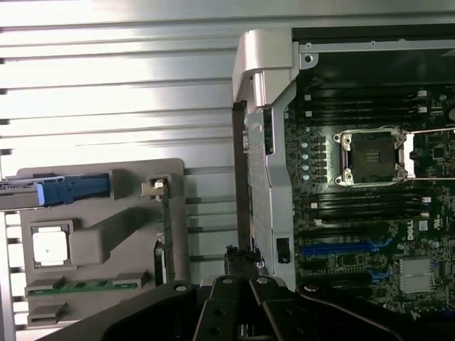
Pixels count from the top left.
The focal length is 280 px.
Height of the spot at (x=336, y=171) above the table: 1.6cm
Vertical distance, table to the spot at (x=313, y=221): 1.7cm
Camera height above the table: 37.7cm
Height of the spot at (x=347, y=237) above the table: 1.7cm
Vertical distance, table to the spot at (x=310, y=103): 2.7cm
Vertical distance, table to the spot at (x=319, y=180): 1.7cm
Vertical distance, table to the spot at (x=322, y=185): 1.5cm
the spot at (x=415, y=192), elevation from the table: 1.7cm
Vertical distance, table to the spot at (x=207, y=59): 0.0cm
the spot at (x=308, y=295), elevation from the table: 28.1cm
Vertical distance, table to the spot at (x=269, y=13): 0.0cm
